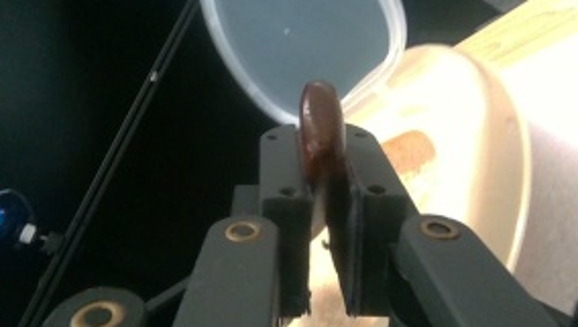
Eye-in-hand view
Range to the spot at 475,98? Round it.
=> 18 centimetres
How far apart, point to point, are the spot at 157,112 and the spot at 381,228? Round it.
=> 128 centimetres
need distance the spot at 558,267 to the spot at 53,145
Round it.
=> 123 centimetres
Compute the depth of the spot at 558,267 in camera coordinates. Round it.
=> 17 centimetres
How far is the spot at 381,228 from me, looking through this camera? Round it.
=> 8 centimetres
What's farther from the viewpoint: the spot at 53,145 or the spot at 277,210?
=> the spot at 53,145
Hey, which is nearer the camera, the spot at 157,112 or the spot at 377,17?
=> the spot at 377,17
